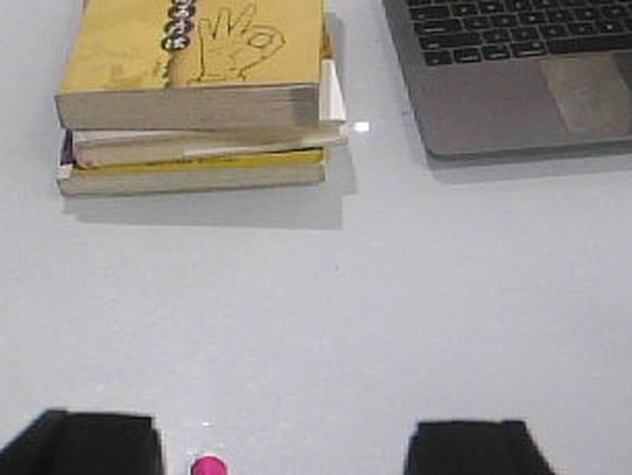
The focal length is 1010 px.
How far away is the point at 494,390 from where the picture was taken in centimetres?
47.7

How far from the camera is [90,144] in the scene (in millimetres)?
569

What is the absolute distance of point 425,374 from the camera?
0.48 m

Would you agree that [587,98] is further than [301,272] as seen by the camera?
Yes

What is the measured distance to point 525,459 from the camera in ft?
0.34

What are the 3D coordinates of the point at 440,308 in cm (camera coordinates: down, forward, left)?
(3.6, 51.6, -6.3)

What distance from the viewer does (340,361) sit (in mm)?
492

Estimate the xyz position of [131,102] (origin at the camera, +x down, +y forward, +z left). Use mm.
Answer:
(-74, 555, 101)

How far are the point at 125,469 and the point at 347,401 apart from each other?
0.38m

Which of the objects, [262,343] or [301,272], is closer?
[262,343]

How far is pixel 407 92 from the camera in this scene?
0.66m

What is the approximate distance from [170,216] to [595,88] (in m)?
0.28

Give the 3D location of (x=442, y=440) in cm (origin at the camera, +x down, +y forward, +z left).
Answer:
(2.1, 10.8, -1.3)

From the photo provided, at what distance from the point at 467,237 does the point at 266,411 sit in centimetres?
15.7

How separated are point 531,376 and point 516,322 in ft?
0.11

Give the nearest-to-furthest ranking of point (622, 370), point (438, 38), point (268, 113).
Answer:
point (622, 370)
point (268, 113)
point (438, 38)

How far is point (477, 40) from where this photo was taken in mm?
680

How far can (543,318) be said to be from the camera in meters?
0.51

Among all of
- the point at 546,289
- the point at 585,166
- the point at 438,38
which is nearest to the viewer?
the point at 546,289

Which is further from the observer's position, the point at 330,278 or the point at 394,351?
the point at 330,278

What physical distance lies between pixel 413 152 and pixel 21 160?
0.24m

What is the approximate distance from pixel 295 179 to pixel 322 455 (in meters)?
0.19

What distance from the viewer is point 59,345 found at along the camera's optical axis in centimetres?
50.2
